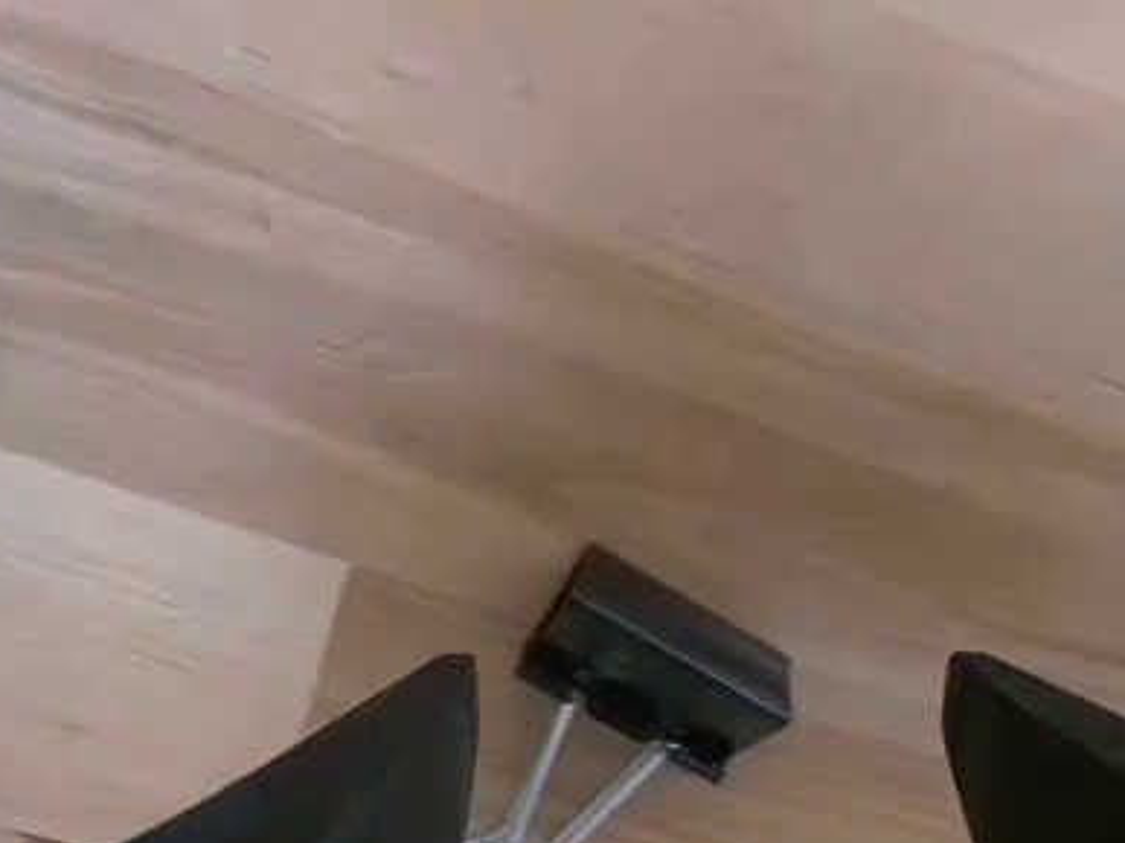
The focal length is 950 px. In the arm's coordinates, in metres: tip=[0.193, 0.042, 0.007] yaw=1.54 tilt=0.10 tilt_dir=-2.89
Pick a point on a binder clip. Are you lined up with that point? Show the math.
Binder clip: pixel (658, 675)
Spot straight below the gripper: (718, 621)
Gap right in the image ~ -0.008 m
Gap up in the image ~ -0.006 m
Image right, in the arm's axes = (cos(yaw), sin(yaw)) = (cos(1.54), sin(1.54)) = (0.031, 1.000)
Image up, in the arm's axes = (-sin(yaw), cos(yaw)) = (-1.000, 0.031)
Move = gap right * image right + gap up * image up = -0.008 * (0.031, 1.000) + (-0.006) * (-1.000, 0.031) = (0.006, -0.008) m
New position = tip + move = (0.193, 0.042) + (0.006, -0.008) = (0.199, 0.034) m
Distance to move = sqrt(0.006**2 + (-0.008)**2) = 0.010 m
Lined up (within 0.02 m)? 0.010 < 0.02, so yes
